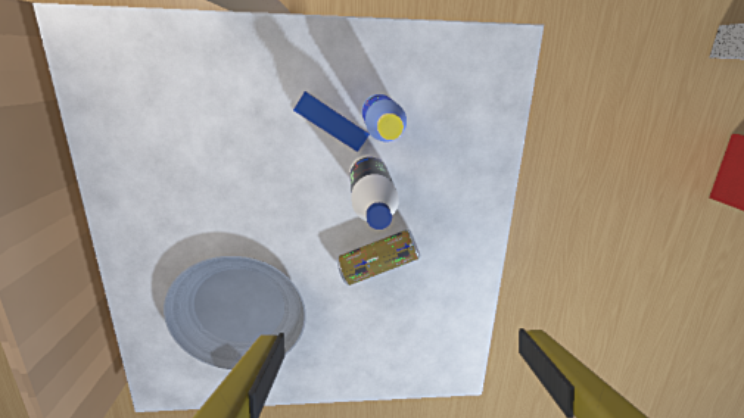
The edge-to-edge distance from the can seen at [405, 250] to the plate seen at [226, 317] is 8.1 cm.
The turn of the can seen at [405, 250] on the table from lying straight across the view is 21°.
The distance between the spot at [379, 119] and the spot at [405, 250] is 24.5 cm.
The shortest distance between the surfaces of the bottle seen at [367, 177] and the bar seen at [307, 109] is 0.9 cm.
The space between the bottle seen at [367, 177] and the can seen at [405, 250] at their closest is 8.0 cm.
